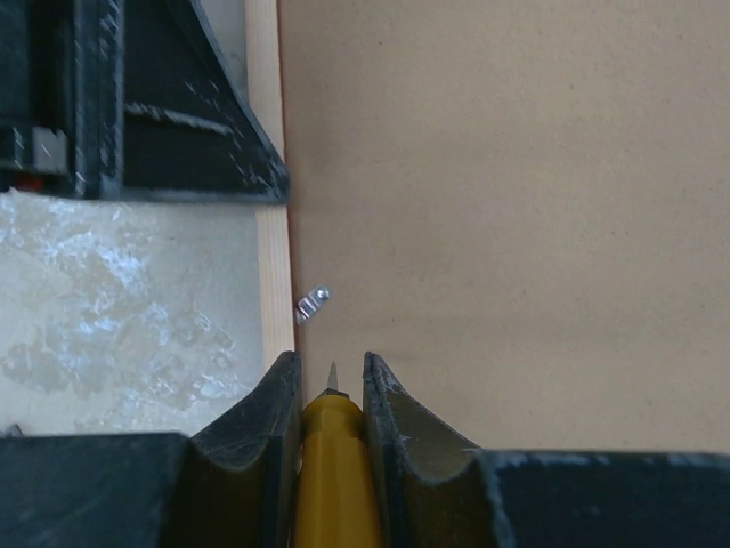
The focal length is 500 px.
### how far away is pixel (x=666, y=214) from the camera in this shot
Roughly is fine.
0.21 meters

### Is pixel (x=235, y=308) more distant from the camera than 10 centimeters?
Yep

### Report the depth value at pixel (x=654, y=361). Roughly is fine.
0.22 meters

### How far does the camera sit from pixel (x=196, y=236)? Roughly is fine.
0.24 meters

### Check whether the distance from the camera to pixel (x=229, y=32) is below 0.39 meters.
Yep

